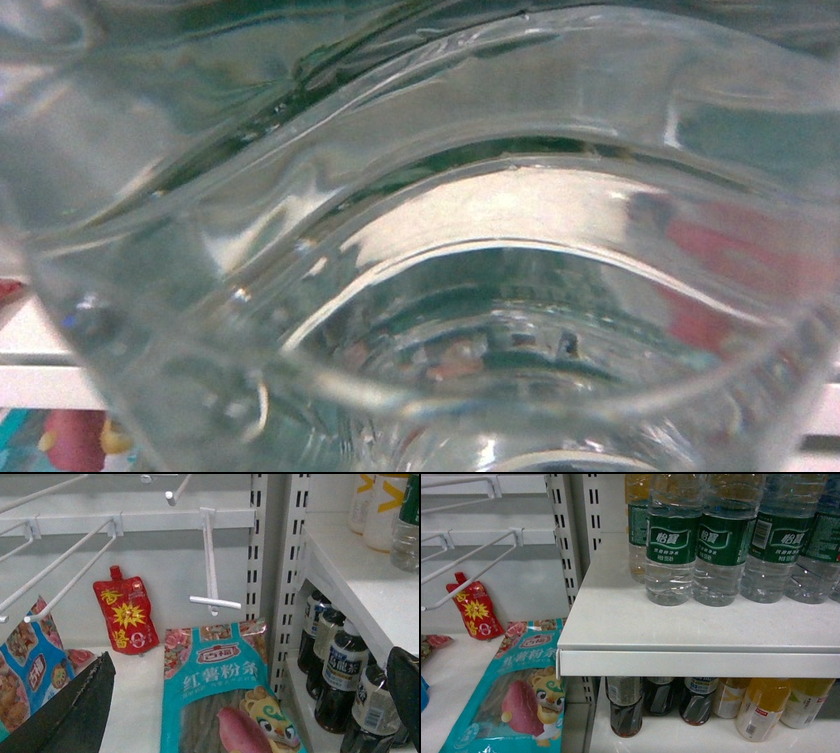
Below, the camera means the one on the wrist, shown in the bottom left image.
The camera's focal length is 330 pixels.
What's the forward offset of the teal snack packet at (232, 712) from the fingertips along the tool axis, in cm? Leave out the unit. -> 24
